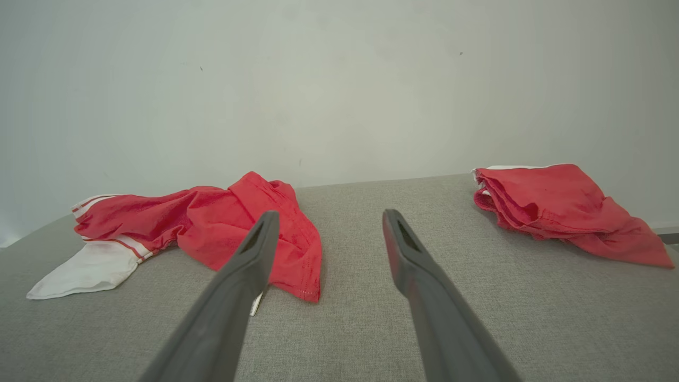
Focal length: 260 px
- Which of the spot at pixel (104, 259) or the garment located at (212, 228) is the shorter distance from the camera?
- the garment located at (212, 228)
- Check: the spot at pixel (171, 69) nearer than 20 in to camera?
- no
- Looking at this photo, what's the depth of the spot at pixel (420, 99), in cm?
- 58.3 cm
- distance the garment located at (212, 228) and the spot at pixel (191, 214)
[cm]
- 4.7 cm
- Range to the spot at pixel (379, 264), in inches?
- 10.8 in
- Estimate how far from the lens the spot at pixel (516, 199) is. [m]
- 0.280 m
